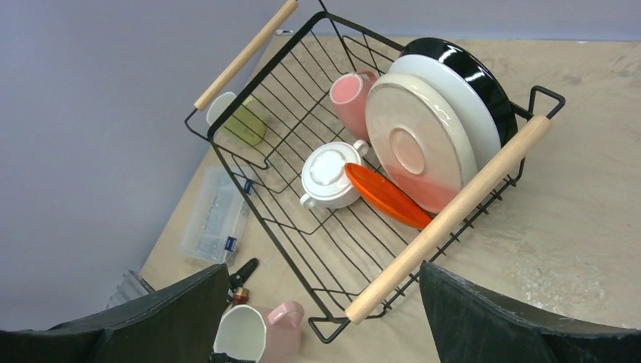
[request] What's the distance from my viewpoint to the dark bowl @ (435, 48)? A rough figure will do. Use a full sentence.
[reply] From where the picture was taken, the dark bowl is about 38 cm away.
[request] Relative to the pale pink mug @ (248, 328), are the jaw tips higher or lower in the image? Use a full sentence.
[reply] The jaw tips are higher in the image.
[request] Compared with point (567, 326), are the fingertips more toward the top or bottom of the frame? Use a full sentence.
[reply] The fingertips are nearer the top of the frame than point (567, 326).
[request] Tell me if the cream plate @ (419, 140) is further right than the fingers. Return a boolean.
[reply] True
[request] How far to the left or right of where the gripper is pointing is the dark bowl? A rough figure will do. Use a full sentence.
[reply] In the left-right direction, the dark bowl is displaced from the claw by 13 cm right.
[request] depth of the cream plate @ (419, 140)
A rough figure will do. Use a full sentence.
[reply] The distance from the camera to the cream plate @ (419, 140) is 41 cm.
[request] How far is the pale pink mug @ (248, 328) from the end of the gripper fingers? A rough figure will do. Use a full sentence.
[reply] Measured from the fingertips, the pale pink mug @ (248, 328) is 40 cm away.
